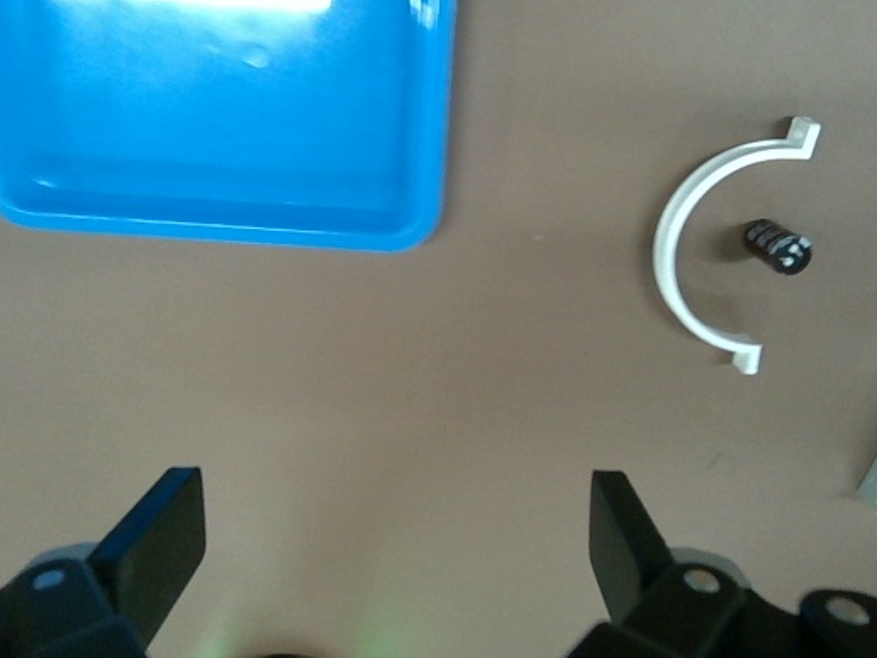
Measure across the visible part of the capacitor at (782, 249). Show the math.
Actual size ≈ 4.9 cm
Edges: (745, 231), (807, 262)
Size in the image = sqrt((807 - 745)^2 + (262 - 231)^2) = 69 px
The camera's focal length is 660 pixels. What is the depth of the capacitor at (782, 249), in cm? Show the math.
Depth = focal length * actual size / size in the image = 660 * 4.9 / 69 = 46.9 cm
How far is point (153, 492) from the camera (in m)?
0.136
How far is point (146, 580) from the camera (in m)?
0.123
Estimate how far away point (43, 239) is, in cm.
50.9
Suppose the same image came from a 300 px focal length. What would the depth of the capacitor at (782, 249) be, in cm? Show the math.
Depth = focal length * actual size / size in the image = 300 * 4.9 / 69 = 21.3 cm
